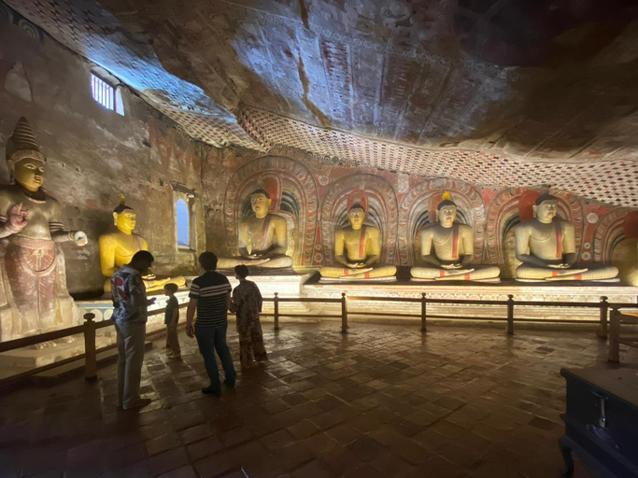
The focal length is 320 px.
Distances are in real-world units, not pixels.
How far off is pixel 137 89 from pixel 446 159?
673 cm

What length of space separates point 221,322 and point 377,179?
646cm

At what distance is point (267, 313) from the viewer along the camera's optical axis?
7.25m

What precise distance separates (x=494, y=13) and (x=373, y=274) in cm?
538

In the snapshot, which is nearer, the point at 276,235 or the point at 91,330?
the point at 91,330

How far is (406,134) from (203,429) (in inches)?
217

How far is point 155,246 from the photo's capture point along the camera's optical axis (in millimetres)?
7416

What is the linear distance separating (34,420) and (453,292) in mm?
6715

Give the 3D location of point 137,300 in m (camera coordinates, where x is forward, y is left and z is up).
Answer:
(2.98, 1.69, -0.57)

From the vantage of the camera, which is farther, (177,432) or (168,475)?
(177,432)

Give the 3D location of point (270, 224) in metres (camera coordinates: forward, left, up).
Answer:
(8.68, 1.32, 0.39)

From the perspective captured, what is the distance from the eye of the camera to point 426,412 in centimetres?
292

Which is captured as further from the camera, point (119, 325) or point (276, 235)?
point (276, 235)

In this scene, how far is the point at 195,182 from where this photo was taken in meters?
9.21

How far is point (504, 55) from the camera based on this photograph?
345cm

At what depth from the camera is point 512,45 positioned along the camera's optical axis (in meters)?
3.30

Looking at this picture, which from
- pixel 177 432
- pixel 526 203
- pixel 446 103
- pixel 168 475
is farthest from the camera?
pixel 526 203

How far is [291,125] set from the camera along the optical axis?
7202mm

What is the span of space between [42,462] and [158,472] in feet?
2.95

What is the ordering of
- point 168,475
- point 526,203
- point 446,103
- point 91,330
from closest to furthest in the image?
point 168,475 < point 91,330 < point 446,103 < point 526,203

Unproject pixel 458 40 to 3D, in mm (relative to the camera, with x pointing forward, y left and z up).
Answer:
(3413, -1473, 2103)

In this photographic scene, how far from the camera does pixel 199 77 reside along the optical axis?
5394 millimetres

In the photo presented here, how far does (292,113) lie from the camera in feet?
21.4
